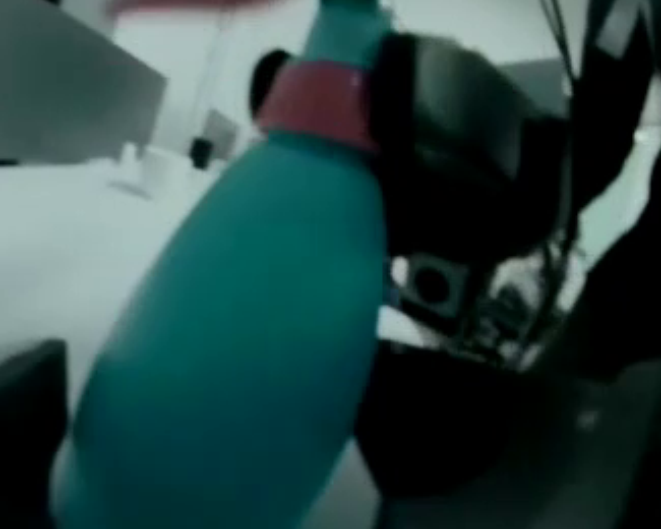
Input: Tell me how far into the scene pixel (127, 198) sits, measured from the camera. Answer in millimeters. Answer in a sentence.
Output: The range from the camera to pixel (127, 198) is 372mm.
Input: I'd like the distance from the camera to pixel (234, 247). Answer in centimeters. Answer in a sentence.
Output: Looking through the camera, pixel (234, 247) is about 6.4cm away.
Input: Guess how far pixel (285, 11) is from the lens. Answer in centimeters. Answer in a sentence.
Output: Pixel (285, 11) lies at roughly 156.5cm from the camera.
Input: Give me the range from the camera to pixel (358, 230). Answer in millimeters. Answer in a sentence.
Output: In this image, the depth of pixel (358, 230) is roughly 74mm.
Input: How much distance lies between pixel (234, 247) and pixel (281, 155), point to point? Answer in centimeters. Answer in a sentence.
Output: Measured point to point, pixel (234, 247) and pixel (281, 155) are 2.4cm apart.
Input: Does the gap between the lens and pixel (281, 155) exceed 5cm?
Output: Yep
